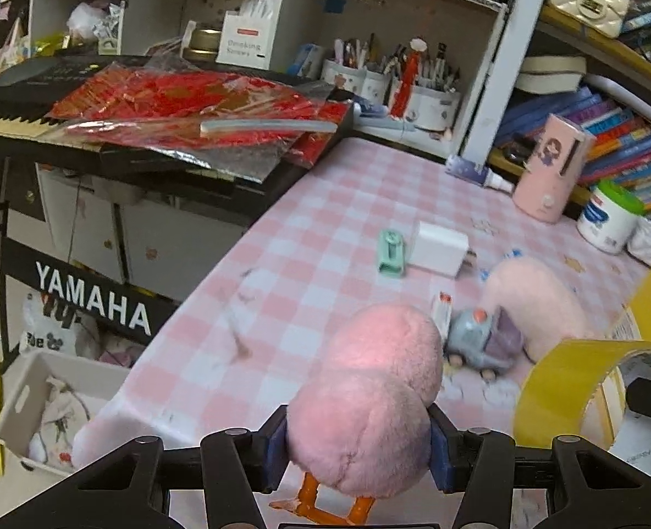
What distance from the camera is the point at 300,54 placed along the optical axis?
30.59 inches

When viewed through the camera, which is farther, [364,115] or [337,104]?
[364,115]

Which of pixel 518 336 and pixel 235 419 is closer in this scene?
pixel 235 419

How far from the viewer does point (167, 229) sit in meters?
1.060

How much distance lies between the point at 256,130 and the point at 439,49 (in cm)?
55.1

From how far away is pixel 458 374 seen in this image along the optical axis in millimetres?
307

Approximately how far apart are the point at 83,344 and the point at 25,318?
0.248 meters

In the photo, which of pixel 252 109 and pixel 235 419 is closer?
pixel 235 419

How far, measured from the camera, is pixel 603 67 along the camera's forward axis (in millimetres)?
592

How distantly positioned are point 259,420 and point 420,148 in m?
0.642

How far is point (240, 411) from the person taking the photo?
0.813 feet

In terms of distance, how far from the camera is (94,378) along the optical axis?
0.913 m

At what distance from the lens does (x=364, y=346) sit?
0.445 feet

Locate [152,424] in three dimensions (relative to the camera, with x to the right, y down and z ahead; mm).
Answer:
(-111, 97, 228)

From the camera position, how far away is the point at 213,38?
2.748 ft

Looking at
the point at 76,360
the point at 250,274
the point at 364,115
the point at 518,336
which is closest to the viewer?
the point at 518,336

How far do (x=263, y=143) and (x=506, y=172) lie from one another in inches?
17.90

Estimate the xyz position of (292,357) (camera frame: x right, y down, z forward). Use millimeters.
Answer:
(-24, 67, 293)

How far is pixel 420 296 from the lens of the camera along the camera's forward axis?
1.237ft

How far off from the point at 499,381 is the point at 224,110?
0.488m

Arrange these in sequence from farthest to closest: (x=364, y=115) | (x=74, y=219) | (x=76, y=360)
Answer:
(x=74, y=219) → (x=76, y=360) → (x=364, y=115)

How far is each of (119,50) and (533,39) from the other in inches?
35.18

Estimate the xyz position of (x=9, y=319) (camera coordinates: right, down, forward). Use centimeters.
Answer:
(-98.8, 13.1, 99.2)
